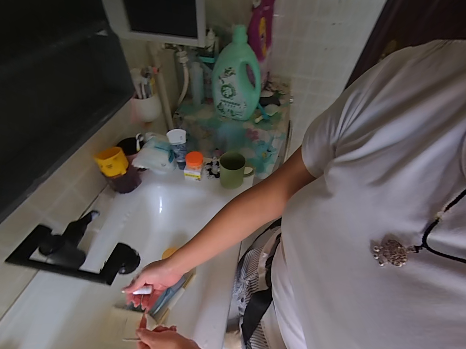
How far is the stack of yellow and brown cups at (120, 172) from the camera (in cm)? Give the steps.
Opposite edges: (105, 149), (132, 190)
Actual size ≈ 15.2 cm
Size in pixels = √((132 - 105)² + (190 - 149)²) = 49 px
Focal length ≈ 200 px
Distance = focal length × actual size / size in pixels = 200 × 15.2 / 49 = 62.0 cm
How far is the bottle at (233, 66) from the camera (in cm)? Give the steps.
Opposite edges: (237, 25), (237, 120)
Actual size ≈ 42.2 cm
Size in pixels = 120 - 25 = 95 px
Distance = focal length × actual size / size in pixels = 200 × 42.2 / 95 = 88.8 cm
